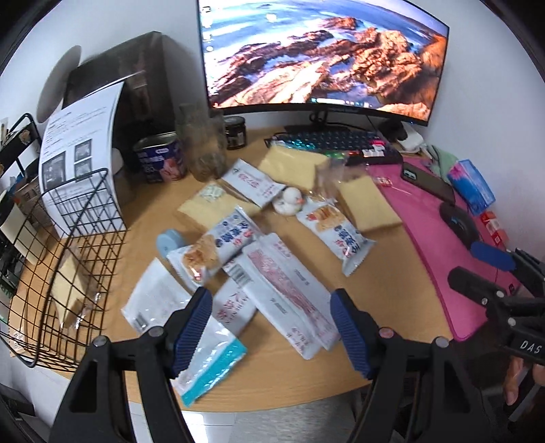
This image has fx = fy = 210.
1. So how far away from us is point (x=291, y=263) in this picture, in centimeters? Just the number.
23.2
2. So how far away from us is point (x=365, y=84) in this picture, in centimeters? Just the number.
32.3
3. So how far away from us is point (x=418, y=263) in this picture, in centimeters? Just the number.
25.7
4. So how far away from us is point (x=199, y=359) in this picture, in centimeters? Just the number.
17.4
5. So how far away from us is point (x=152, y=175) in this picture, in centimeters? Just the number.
36.2
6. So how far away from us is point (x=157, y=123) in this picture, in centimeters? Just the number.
34.7
